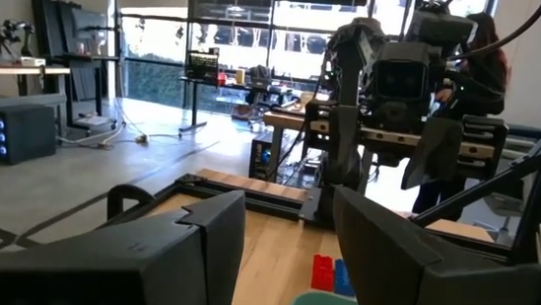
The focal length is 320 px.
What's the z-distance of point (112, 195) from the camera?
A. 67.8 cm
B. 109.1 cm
A
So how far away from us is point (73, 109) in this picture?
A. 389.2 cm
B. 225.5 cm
A
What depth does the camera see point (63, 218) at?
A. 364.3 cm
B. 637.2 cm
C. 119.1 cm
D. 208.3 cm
D
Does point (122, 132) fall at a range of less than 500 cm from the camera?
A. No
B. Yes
B
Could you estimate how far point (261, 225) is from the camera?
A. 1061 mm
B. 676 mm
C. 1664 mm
B
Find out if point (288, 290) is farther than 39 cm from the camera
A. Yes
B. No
A
